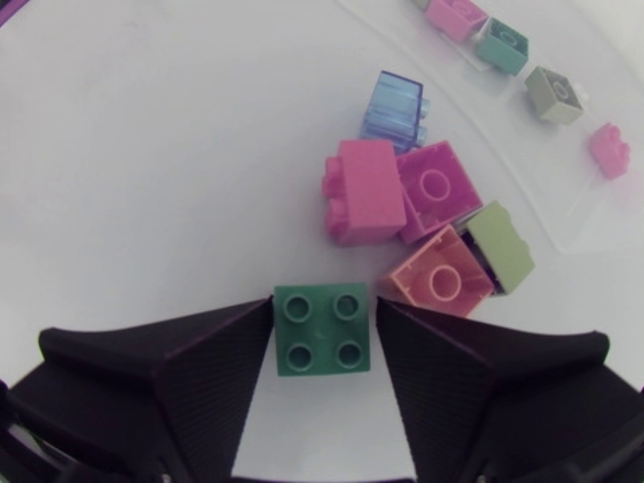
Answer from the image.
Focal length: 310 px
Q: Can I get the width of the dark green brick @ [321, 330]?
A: My estimate is 3.1 cm.
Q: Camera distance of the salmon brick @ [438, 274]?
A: Maybe 10.7 cm.
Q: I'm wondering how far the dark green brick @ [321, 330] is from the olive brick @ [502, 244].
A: Straight line: 7.2 cm.
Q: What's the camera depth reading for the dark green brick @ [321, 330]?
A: About 9.6 cm.
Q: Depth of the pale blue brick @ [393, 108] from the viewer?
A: About 11.3 cm from the camera.
